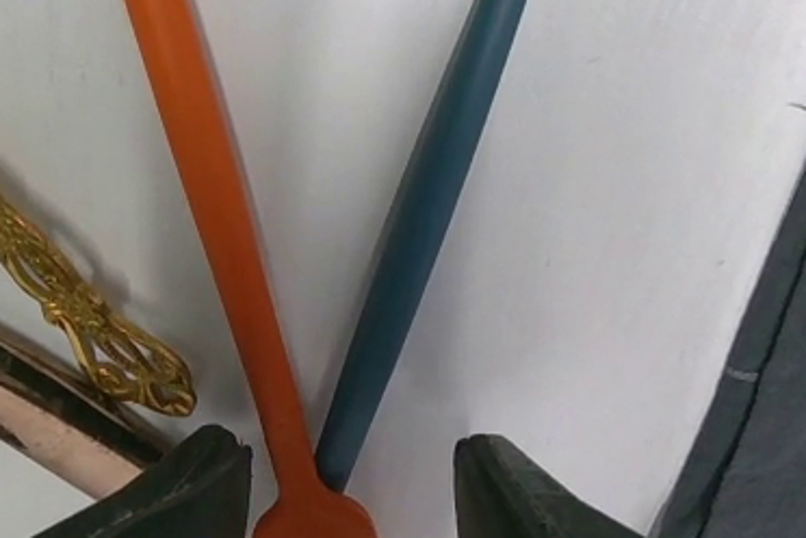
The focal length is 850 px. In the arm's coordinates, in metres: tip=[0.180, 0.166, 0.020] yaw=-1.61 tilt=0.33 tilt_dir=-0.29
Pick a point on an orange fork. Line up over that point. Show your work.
Orange fork: at (317, 530)
Going straight down, the gripper lands at: (348, 441)
Error right in the image: about -0.006 m
Error up in the image: about -0.013 m
Image right, in the arm's axes = (cos(yaw), sin(yaw)) = (cos(-1.61), sin(-1.61)) = (-0.039, -0.999)
Image up, in the arm's axes = (-sin(yaw), cos(yaw)) = (0.999, -0.039)
Move = error right * image right + error up * image up = -0.006 * (-0.039, -0.999) + (-0.013) * (0.999, -0.039) = (-0.013, 0.007) m
Target = tip + move = (0.180, 0.166) + (-0.013, 0.007) = (0.167, 0.173) m
Distance to move = sqrt((-0.013)^2 + 0.007^2) = 0.015 m
Lined up to begin with (within 0.02 m)? 0.015 < 0.02, so yes
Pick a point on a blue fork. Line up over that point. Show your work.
Blue fork: at (434, 181)
Going straight down, the gripper lands at: (348, 441)
Error right in the image: about 0.013 m
Error up in the image: about 0.047 m
Image right, in the arm's axes = (cos(yaw), sin(yaw)) = (cos(-1.61), sin(-1.61)) = (-0.039, -0.999)
Image up, in the arm's axes = (-sin(yaw), cos(yaw)) = (0.999, -0.039)
Move = error right * image right + error up * image up = 0.013 * (-0.039, -0.999) + 0.047 * (0.999, -0.039) = (0.046, -0.015) m
Target = tip + move = (0.180, 0.166) + (0.046, -0.015) = (0.226, 0.151) m
Distance to move = sqrt(0.046^2 + (-0.015)^2) = 0.048 m
Lined up to begin with (within 0.02 m)? 0.048 >= 0.02, so no
